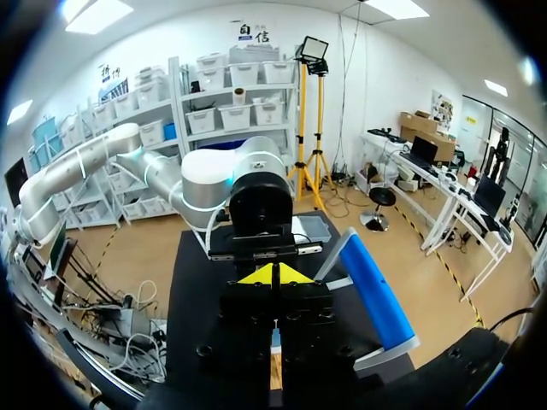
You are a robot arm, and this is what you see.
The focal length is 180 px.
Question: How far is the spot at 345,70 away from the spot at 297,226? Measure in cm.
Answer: 238.1 centimetres

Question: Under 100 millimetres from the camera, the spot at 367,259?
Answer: no

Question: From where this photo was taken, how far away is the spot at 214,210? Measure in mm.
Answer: 337 millimetres

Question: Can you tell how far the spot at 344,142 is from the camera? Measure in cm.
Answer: 249.8 centimetres

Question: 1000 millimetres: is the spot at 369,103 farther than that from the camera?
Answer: yes

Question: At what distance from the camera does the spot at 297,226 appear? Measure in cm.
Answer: 69.1 centimetres

